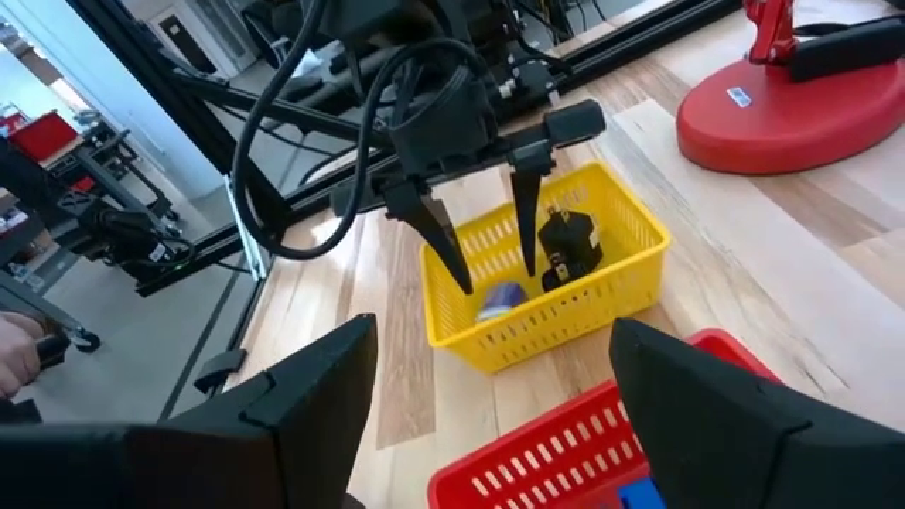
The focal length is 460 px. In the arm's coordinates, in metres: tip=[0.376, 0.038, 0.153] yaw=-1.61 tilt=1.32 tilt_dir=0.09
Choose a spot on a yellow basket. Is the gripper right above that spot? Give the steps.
Yellow basket: pixel (614, 291)
Where the gripper would land: below the picture
Offset right in the picture ≈ 0.032 m
Offset up in the picture ≈ 0.132 m
Picture right, in the arm's axes = (cos(yaw), sin(yaw)) = (cos(-1.61), sin(-1.61)) = (-0.039, -0.999)
Picture up, in the arm's axes = (-sin(yaw), cos(yaw)) = (0.999, -0.039)
Move = offset right · picture right + offset up · picture up = 0.032 · (-0.039, -0.999) + 0.132 · (0.999, -0.039) = (0.131, -0.037) m
Target = tip + move = (0.376, 0.038) + (0.131, -0.037) = (0.507, 0.001) m
Distance to move = √(0.131² + (-0.037)²) = 0.136 m
Lined up (within 0.02 m)? 0.136 ≥ 0.02, so no
